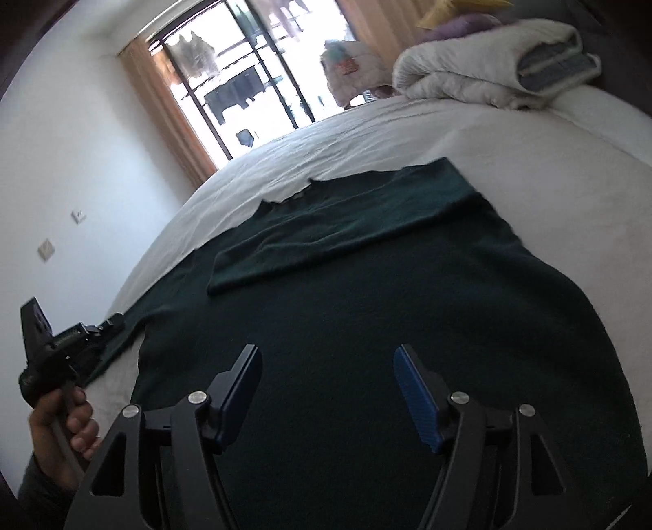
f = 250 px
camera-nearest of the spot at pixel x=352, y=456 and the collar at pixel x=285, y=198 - The spot at pixel x=352, y=456
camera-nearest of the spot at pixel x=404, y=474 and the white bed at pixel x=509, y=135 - The spot at pixel x=404, y=474
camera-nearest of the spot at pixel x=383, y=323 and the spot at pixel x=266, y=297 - The spot at pixel x=383, y=323
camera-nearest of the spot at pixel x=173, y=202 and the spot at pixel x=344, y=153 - The spot at pixel x=344, y=153
